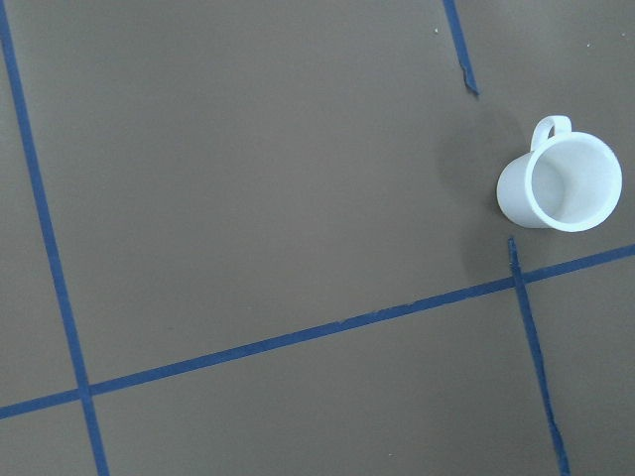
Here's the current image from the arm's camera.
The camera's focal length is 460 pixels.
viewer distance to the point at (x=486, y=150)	42.3 centimetres
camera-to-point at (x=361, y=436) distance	41.6 centimetres
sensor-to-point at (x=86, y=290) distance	41.3 centimetres
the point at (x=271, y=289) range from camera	41.6 centimetres
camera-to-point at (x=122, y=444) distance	41.2 centimetres
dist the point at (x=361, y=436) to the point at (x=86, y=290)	28.0 centimetres
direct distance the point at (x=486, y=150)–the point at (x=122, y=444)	42.4 centimetres
